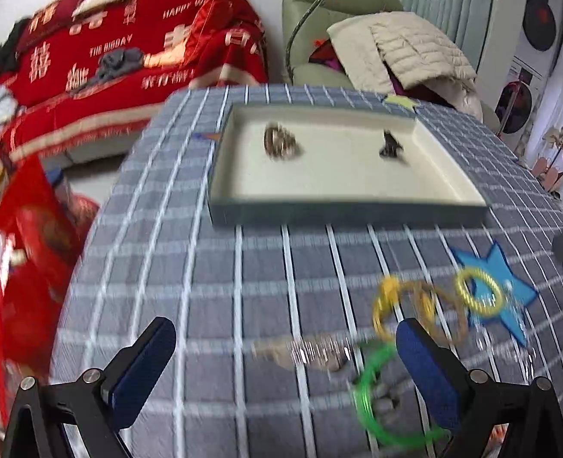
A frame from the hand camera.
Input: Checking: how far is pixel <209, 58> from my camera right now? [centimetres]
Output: 80.7cm
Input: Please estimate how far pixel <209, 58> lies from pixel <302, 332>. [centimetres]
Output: 98.4cm
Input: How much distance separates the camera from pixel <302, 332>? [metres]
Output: 0.170m
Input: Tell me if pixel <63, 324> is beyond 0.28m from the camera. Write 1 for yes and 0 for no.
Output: 0
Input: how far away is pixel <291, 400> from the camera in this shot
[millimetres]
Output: 138mm
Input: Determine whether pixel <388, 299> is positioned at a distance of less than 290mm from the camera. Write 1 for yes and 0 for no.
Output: 1
